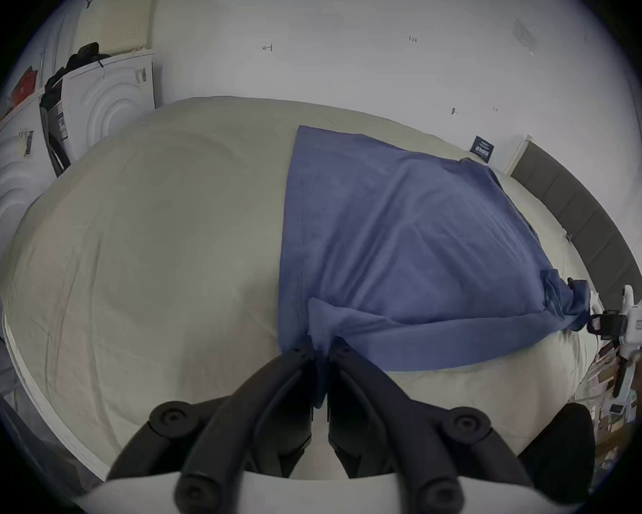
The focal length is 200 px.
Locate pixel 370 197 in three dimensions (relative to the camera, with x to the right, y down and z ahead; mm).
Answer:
(64, -76, 247)

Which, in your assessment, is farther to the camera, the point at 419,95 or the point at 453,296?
the point at 419,95

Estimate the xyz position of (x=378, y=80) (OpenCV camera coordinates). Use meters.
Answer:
(0.268, -0.829, 0.689)

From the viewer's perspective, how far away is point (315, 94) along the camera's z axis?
766 millimetres

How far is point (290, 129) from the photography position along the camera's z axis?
1.309ft

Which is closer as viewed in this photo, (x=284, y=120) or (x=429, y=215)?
(x=429, y=215)

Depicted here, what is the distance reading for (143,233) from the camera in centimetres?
16.4

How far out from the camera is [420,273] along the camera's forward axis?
0.628ft

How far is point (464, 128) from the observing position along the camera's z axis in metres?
0.80

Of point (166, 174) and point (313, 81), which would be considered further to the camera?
point (313, 81)

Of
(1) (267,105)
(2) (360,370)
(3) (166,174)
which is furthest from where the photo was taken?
(1) (267,105)

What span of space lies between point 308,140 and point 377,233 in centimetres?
24.6

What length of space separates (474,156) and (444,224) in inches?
42.35

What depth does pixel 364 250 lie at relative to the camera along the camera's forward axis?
19.4 cm

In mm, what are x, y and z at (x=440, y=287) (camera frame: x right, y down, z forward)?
(124, 32, 187)

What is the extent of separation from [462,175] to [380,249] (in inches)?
15.09

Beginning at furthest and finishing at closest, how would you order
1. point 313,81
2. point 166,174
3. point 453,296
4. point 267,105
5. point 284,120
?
1. point 313,81
2. point 267,105
3. point 284,120
4. point 166,174
5. point 453,296

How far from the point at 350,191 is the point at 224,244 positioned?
16.7 cm

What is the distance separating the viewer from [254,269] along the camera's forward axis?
168 millimetres

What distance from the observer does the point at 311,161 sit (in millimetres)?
290

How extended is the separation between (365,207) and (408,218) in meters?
0.06

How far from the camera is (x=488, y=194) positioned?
0.36 m

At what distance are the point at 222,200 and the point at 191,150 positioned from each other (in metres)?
0.19
